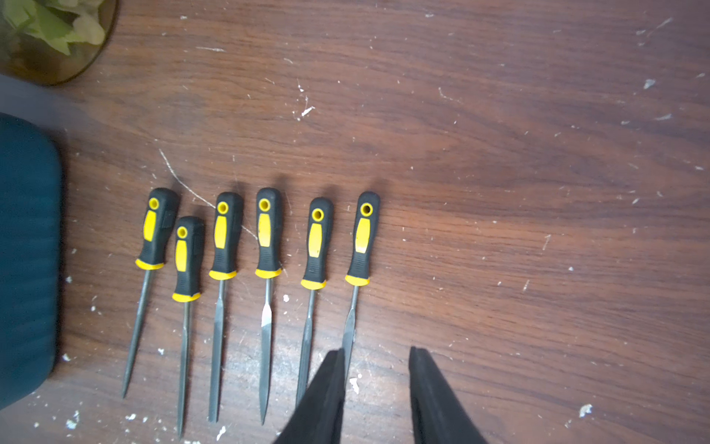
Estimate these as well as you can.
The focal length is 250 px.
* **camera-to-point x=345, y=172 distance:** 7.4 in
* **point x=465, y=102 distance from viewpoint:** 7.0 in
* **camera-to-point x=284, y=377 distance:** 7.6 in
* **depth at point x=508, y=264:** 6.9 in
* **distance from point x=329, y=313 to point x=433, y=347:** 3.1 in
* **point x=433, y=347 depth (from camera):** 7.1 in
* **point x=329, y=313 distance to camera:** 7.4 in
